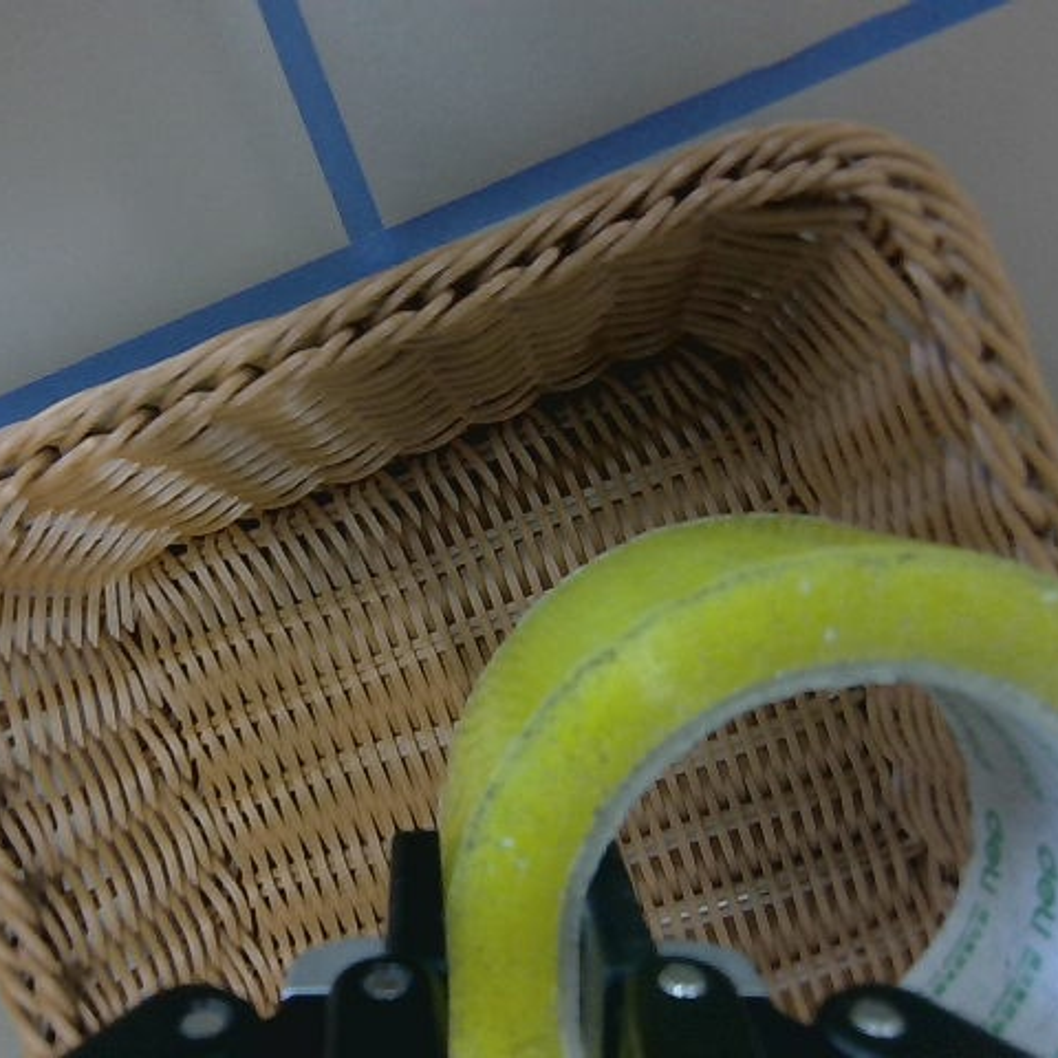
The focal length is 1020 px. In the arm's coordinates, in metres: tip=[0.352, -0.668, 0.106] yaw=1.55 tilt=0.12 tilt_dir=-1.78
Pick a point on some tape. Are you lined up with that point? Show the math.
Tape: pixel (704, 622)
Going straight down, the gripper lands at: (501, 898)
Error right in the image: about 0.026 m
Error up in the image: about 0.049 m
Image right, in the arm's axes = (cos(yaw), sin(yaw)) = (cos(1.55), sin(1.55)) = (0.021, 1.000)
Image up, in the arm's axes = (-sin(yaw), cos(yaw)) = (-1.000, 0.021)
Move = error right * image right + error up * image up = 0.026 * (0.021, 1.000) + 0.049 * (-1.000, 0.021) = (-0.048, 0.027) m
New position = tip + move = (0.352, -0.668) + (-0.048, 0.027) = (0.304, -0.641) m
Length of the move = sqrt((-0.048)^2 + 0.027^2) = 0.055 m
Lined up (within 0.02 m)? 0.055 >= 0.02, so no
